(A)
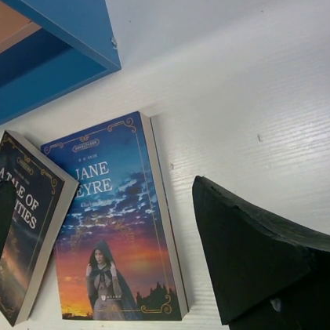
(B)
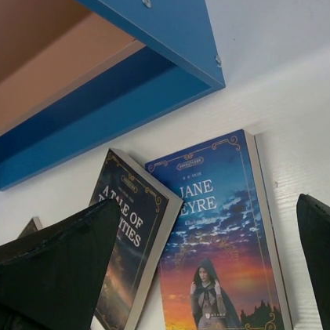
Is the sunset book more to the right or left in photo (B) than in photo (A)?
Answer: right
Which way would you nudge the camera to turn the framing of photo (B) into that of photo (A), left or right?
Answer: right
